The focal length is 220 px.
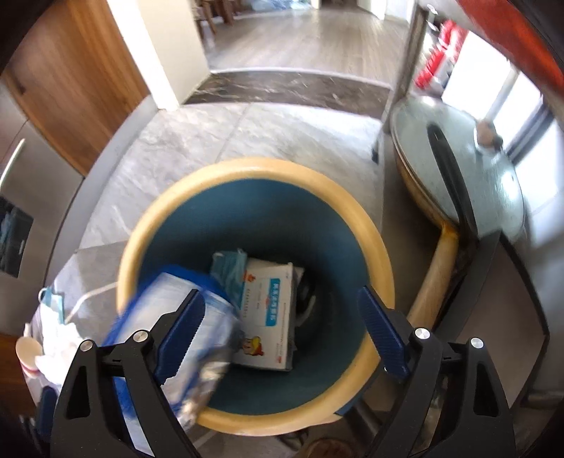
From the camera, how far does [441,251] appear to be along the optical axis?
212mm

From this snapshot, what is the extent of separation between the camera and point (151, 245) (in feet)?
0.66

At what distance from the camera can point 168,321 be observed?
7.9 cm

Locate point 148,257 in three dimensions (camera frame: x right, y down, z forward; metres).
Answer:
(-0.142, 0.026, 0.198)

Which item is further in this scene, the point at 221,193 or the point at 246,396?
the point at 221,193

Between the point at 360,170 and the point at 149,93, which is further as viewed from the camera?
the point at 149,93

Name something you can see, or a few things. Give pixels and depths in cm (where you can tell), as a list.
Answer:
- blue wipes pack (144, 308): 15.9 cm
- blue face mask (229, 271)
- bin (254, 169): 20.9 cm
- glass lid (462, 165)
- white medicine box (267, 310): 23.7 cm

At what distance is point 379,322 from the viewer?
86 millimetres

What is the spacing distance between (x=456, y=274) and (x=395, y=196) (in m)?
0.19

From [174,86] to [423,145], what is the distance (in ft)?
2.80

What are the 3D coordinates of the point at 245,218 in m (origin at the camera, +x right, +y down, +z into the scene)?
(-0.046, -0.018, 0.264)

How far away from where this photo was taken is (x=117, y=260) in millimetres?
467

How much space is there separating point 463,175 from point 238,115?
64.7cm

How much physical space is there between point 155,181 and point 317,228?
0.54 metres

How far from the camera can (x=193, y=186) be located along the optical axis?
8.24 inches

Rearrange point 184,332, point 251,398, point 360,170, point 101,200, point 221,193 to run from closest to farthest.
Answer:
point 184,332 → point 251,398 → point 221,193 → point 360,170 → point 101,200

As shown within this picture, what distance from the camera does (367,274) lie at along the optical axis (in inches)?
6.81

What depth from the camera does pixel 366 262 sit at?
6.84 inches
